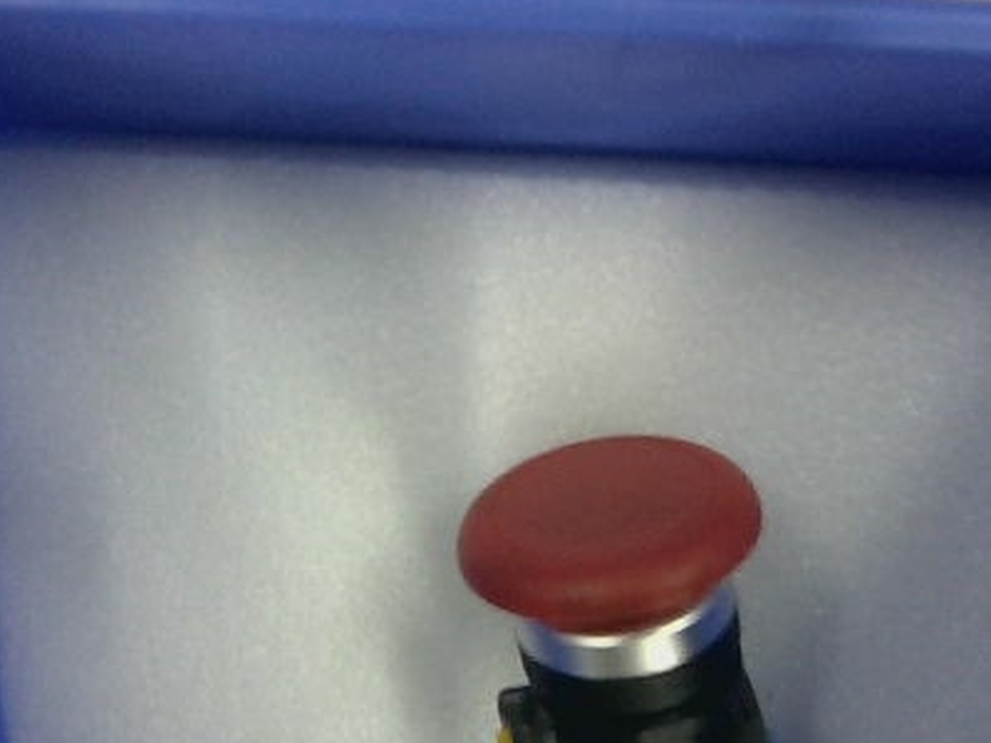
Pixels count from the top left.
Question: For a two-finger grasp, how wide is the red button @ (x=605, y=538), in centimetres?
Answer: 3.9 centimetres

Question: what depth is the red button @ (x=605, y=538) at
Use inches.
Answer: 5.8 inches

